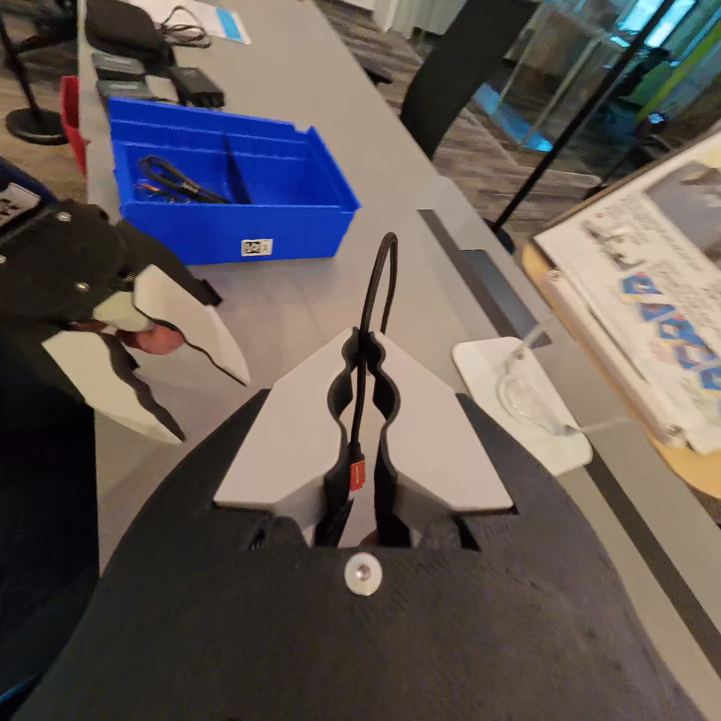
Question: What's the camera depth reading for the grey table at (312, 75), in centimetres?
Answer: approx. 90.3 cm

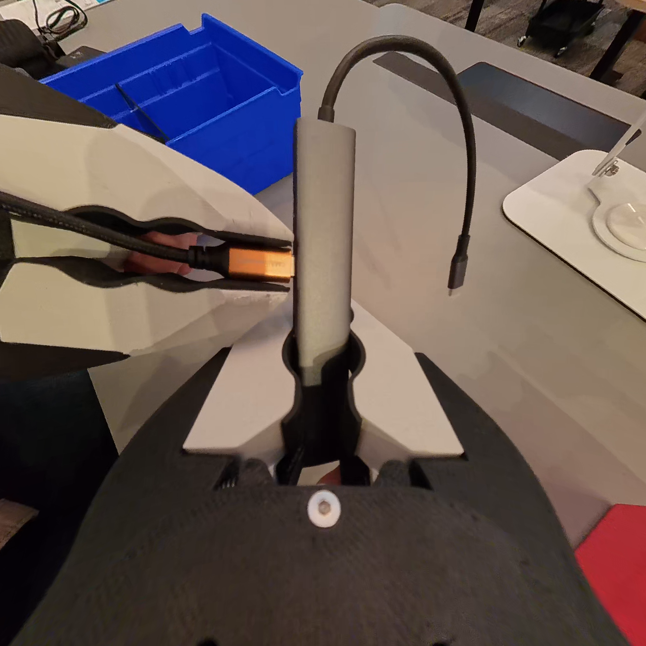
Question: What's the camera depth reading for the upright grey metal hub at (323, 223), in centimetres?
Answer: approx. 9.1 cm

